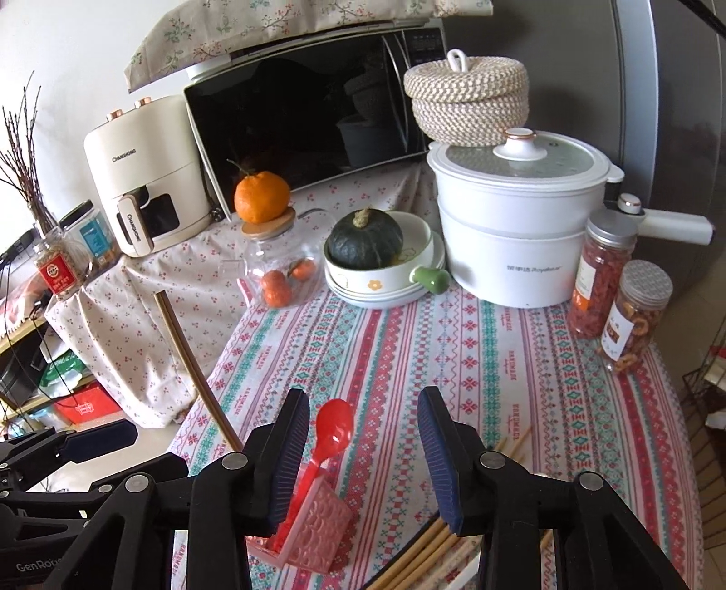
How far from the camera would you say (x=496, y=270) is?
37.4 centimetres

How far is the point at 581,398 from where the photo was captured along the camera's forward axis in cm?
29.4

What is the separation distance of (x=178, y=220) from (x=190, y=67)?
0.301 meters

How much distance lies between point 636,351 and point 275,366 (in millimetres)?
438

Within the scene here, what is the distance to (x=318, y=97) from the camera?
47.8 centimetres

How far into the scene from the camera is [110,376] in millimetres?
636

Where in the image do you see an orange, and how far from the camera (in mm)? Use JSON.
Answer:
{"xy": [262, 196], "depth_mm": 430}

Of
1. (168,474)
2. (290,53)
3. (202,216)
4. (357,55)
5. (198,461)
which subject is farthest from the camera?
(202,216)

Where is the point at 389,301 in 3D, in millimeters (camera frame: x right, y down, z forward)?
(33, -5, 437)

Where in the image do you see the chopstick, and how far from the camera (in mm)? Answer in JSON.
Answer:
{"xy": [195, 372], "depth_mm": 199}

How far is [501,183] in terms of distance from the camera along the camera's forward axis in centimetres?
29.9

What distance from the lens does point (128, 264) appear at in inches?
22.44

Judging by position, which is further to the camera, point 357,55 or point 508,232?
point 357,55

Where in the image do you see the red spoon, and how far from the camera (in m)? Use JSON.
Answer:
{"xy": [331, 435], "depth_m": 0.190}

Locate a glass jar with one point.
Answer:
(277, 267)

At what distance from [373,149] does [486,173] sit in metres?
0.313

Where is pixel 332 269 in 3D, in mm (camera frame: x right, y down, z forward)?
(-43, -47, 443)

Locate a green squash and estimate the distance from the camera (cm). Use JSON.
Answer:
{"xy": [365, 238], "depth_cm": 42.6}

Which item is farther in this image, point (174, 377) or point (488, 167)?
point (174, 377)

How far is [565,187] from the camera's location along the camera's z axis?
274mm

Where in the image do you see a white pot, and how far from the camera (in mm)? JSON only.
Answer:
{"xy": [512, 227], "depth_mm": 325}

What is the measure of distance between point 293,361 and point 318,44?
49.4cm

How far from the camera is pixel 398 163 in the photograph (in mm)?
628
